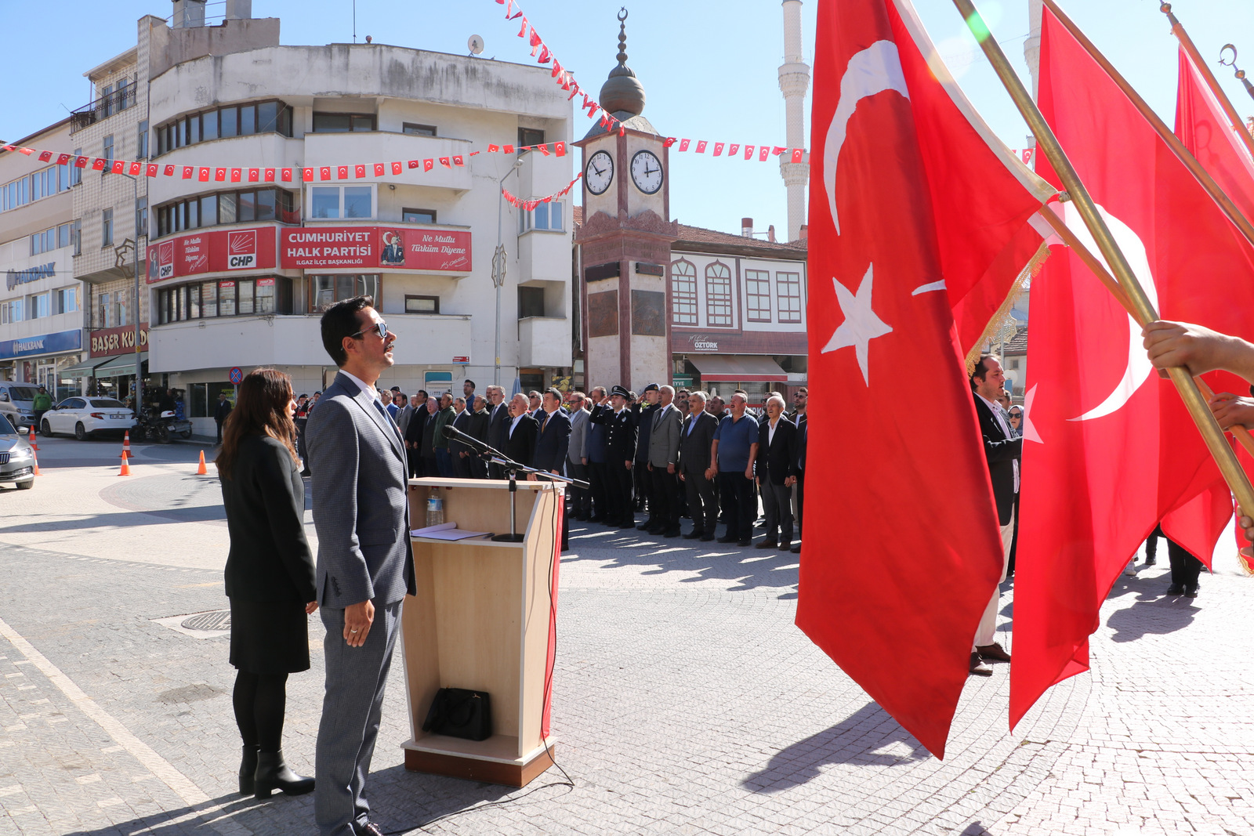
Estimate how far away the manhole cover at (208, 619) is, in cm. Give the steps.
Opposite edges: (181, 622), (230, 621)
Actual size parallel to the image plane ≈ 37.8 cm
Size in the image = √((230 − 181)² + (622 − 621)²) = 49 px
Focal length ≈ 870 px
Depth = focal length × actual size / size in the image = 870 × 37.8 / 49 = 671.1 cm
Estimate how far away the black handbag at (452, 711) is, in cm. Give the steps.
Opposite edges: (422, 725), (491, 725)
Actual size parallel to the image plane ≈ 31.6 cm
Size in the image = 491 − 422 = 69 px
Depth = focal length × actual size / size in the image = 870 × 31.6 / 69 = 398.4 cm
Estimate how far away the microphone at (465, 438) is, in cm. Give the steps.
Opposite edges: (442, 427), (489, 452)
Actual size parallel to the image plane ≈ 23.0 cm
Size in the image = √((489 − 442)² + (452 − 427)²) = 53 px
Depth = focal length × actual size / size in the image = 870 × 23.0 / 53 = 377.5 cm
